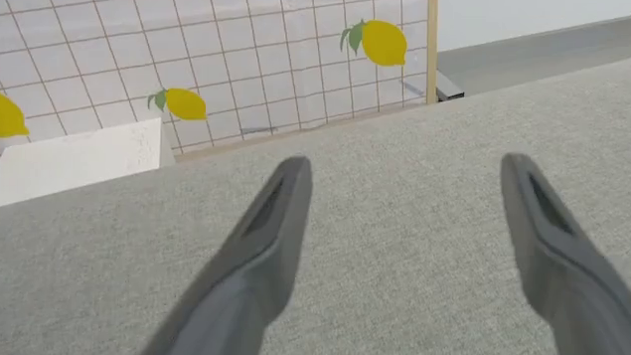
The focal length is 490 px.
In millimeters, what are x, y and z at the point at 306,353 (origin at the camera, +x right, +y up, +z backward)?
(-3, -63, -182)

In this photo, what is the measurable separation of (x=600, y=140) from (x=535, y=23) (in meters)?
0.94

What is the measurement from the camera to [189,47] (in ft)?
2.42

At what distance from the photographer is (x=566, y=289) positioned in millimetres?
71

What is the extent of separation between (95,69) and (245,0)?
0.23m

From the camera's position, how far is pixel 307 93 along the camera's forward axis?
82.7 cm

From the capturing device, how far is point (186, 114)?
0.80 meters

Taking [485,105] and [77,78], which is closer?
[485,105]

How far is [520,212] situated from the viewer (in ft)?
0.29

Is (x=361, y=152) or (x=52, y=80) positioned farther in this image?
(x=52, y=80)

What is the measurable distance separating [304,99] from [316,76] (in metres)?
0.05

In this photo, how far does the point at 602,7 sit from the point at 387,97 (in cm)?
68.8

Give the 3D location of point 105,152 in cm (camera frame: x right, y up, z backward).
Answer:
(-29.4, 3.8, -73.1)

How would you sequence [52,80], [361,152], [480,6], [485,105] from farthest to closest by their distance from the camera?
[480,6] → [52,80] → [485,105] → [361,152]

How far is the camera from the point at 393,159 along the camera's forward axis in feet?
0.92

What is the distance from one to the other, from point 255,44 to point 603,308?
2.425ft

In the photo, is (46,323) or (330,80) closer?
(46,323)

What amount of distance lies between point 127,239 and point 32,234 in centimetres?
5.6

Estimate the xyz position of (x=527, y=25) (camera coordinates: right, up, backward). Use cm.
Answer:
(50.2, 36.4, -106.7)

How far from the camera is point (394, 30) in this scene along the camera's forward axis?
793 millimetres

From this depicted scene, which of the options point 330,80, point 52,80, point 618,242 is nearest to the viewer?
point 618,242

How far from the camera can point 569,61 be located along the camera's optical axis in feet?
3.63

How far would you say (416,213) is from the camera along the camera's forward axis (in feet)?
0.77
